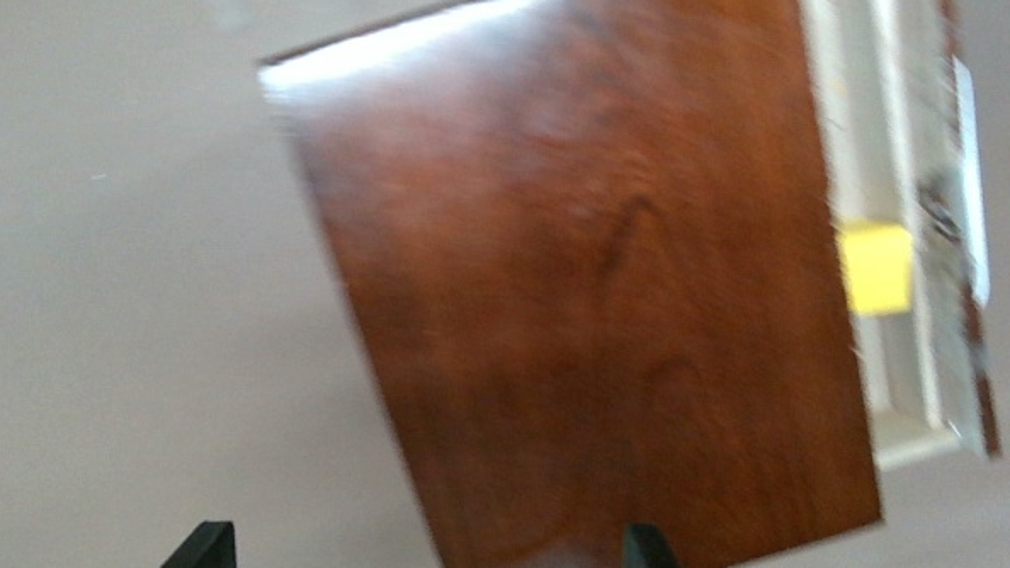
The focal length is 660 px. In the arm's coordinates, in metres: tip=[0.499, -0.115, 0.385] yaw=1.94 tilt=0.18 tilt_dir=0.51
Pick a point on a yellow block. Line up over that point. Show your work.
Yellow block: pixel (876, 249)
Going straight down, the gripper lands at: (441, 316)
Gap right in the image ≈ 0.278 m
Gap up in the image ≈ 0.011 m
Image right, in the arm's axes = (cos(yaw), sin(yaw)) = (cos(1.94), sin(1.94)) = (-0.361, 0.933)
Image up, in the arm's axes = (-sin(yaw), cos(yaw)) = (-0.933, -0.361)
Move = gap right * image right + gap up * image up = 0.278 * (-0.361, 0.933) + 0.011 * (-0.933, -0.361) = (-0.111, 0.255) m
Target = tip + move = (0.499, -0.115) + (-0.111, 0.255) = (0.388, 0.140) m
Length of the move = sqrt((-0.111)^2 + 0.255^2) = 0.278 m
Lined up before the move (within 0.02 m)? 0.278 >= 0.02, so no
